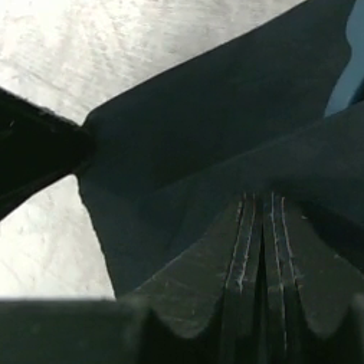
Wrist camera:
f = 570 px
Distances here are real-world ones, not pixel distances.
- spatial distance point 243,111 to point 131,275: 0.069 m
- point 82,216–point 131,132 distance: 0.068 m
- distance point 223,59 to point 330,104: 0.047 m
